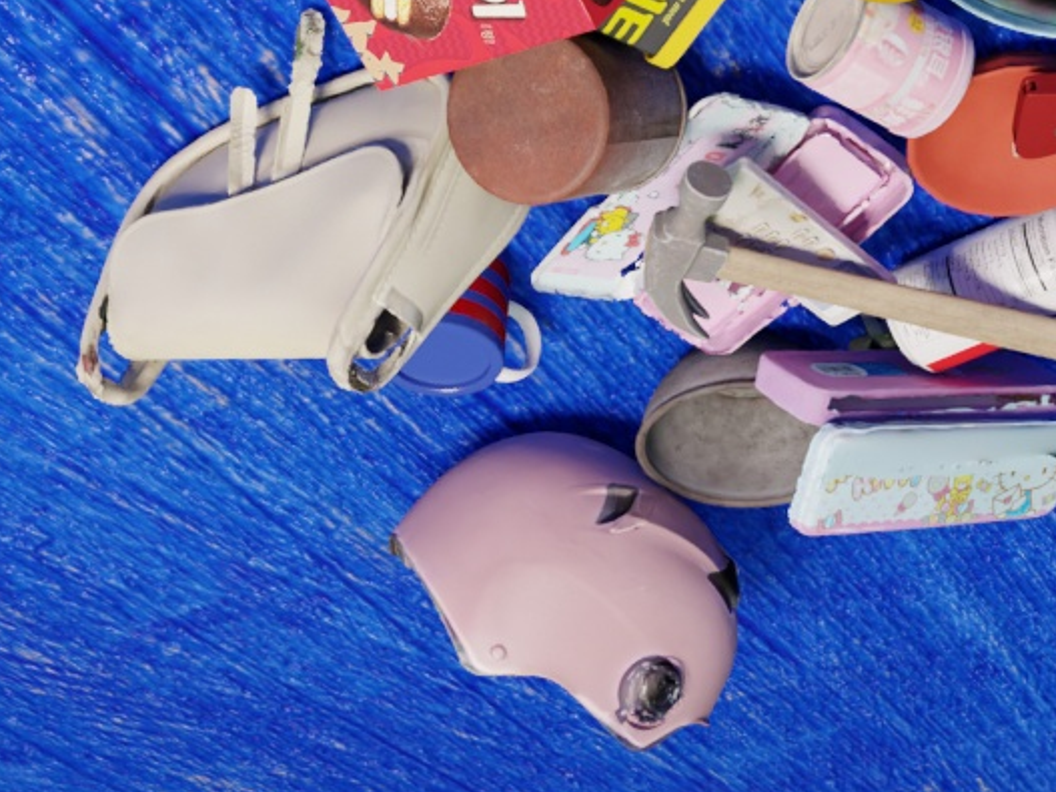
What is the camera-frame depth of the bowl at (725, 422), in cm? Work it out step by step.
Edge pixels: (638, 429), (817, 429)
True size parallel to the image plane ≈ 11.7 cm
Size in the image = 817 − 638 = 179 px
Focal length ≈ 1840 px
Depth = focal length × true size ÷ size in the image = 1840 × 11.7 ÷ 179 = 120.3 cm
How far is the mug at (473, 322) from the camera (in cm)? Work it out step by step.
Edge pixels: (504, 263), (395, 385)
True size parallel to the image plane ≈ 9.9 cm
Size in the image = √((504 − 395)² + (385 − 263)²) = 164 px
Depth = focal length × true size ÷ size in the image = 1840 × 9.9 ÷ 164 = 111.1 cm
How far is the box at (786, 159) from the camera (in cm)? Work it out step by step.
Edge pixels: (531, 281), (912, 181)
True size parallel to the image plane ≈ 22.8 cm
Size in the image = √((912 − 531)² + (281 − 181)²) = 394 px
Depth = focal length × true size ÷ size in the image = 1840 × 22.8 ÷ 394 = 106.5 cm
